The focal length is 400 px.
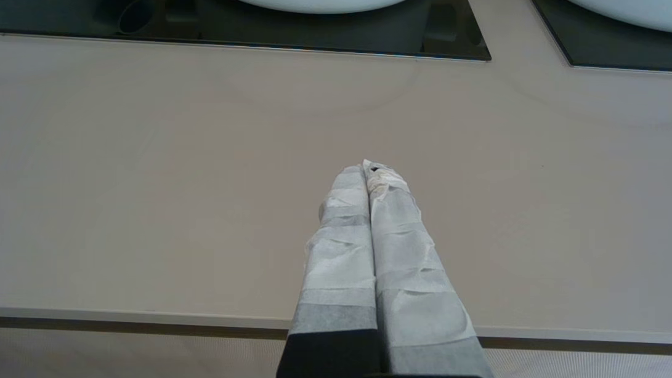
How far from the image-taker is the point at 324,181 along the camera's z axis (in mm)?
266

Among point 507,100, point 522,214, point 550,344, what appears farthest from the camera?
point 507,100

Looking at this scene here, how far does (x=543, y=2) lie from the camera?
1.390 feet

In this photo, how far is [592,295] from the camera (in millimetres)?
222

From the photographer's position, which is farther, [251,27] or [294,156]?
[251,27]

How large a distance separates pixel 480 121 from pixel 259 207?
18.2 centimetres

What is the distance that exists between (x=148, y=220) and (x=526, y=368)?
9.20 inches

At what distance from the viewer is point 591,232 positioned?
24.9 cm

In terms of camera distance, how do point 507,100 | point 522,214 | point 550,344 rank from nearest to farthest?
1. point 550,344
2. point 522,214
3. point 507,100

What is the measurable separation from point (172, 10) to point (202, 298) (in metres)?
0.310

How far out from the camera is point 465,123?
30.7 centimetres

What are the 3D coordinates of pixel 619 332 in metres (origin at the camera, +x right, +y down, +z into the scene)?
(0.152, 0.077, 0.209)

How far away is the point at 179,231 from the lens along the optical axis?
23.8 cm

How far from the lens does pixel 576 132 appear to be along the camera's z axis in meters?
0.306

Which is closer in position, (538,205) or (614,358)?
(614,358)

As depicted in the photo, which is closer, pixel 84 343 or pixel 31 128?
pixel 84 343

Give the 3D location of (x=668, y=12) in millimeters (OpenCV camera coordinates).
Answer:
(309, -164, 367)

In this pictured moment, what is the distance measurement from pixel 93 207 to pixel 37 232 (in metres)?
0.033

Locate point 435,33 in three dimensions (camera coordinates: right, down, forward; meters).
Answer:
(0.096, -0.149, 0.381)

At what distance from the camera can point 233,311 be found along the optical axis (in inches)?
8.20

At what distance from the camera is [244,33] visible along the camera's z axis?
1.216 ft

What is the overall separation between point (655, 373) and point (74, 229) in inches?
13.46

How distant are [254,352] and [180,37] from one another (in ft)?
0.952
